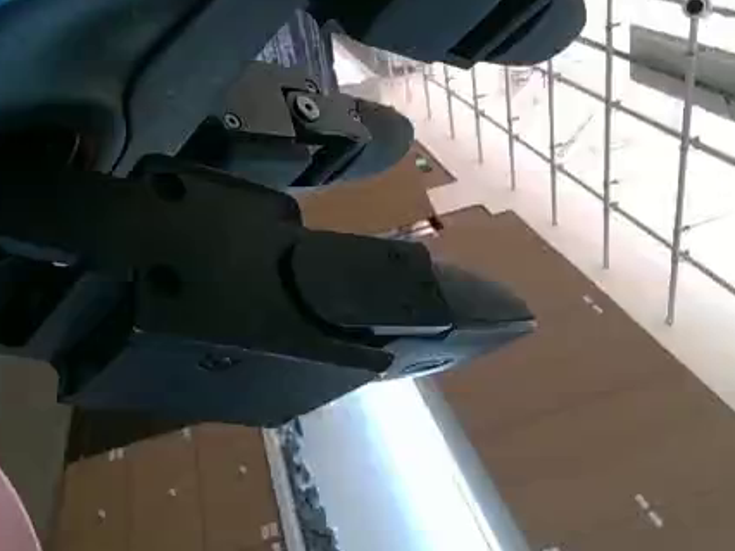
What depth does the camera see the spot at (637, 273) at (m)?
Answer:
3.51 m
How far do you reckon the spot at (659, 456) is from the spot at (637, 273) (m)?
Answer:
1.36 m
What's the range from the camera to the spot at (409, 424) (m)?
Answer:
3.06 m
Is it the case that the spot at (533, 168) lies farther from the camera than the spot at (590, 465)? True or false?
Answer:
true
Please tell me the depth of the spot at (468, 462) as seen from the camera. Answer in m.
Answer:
2.52 m
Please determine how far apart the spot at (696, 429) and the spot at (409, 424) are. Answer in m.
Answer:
1.15 m
